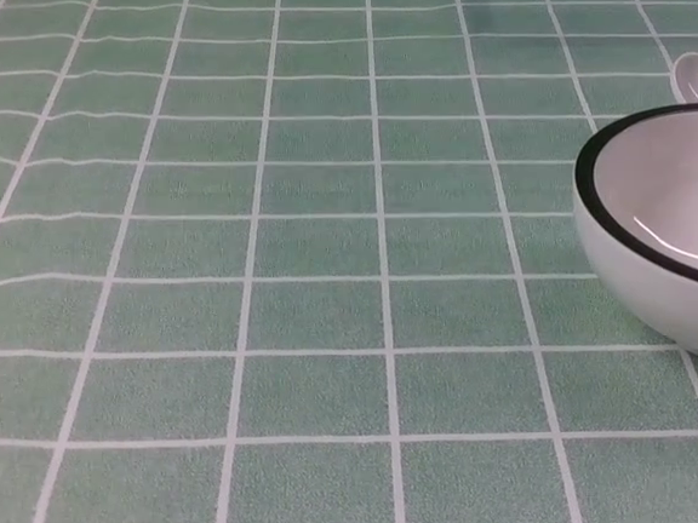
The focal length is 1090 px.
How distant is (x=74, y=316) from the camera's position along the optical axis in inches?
14.42

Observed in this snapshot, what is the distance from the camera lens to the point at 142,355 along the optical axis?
351mm

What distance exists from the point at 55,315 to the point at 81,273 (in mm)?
24

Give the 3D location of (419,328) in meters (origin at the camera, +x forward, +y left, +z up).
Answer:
(0.360, -0.023, -0.022)

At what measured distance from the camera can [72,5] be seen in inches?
22.48

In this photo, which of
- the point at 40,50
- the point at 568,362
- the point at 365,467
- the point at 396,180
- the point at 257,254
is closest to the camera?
the point at 365,467

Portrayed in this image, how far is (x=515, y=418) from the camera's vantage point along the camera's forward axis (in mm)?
325

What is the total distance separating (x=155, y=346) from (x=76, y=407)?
0.034m

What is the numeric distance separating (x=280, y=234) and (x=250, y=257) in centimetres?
1.7

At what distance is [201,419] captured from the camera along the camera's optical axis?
32.7 cm

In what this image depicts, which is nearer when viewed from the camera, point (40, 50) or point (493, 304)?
point (493, 304)

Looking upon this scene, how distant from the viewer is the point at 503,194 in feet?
1.400

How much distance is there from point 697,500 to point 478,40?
0.981 ft

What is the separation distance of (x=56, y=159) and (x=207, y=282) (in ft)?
0.350

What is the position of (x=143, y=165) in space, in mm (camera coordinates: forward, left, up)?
(444, 82, 39)

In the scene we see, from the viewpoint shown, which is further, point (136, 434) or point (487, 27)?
point (487, 27)

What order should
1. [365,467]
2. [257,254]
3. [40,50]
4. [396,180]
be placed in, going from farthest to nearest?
[40,50]
[396,180]
[257,254]
[365,467]

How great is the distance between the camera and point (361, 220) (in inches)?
16.19

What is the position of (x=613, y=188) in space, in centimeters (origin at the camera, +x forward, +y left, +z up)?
(34.9, -8.6, 2.4)

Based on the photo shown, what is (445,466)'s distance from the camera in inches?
12.22

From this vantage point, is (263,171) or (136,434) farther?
(263,171)

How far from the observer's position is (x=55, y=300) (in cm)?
37.3

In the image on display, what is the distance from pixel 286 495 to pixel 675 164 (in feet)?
0.573
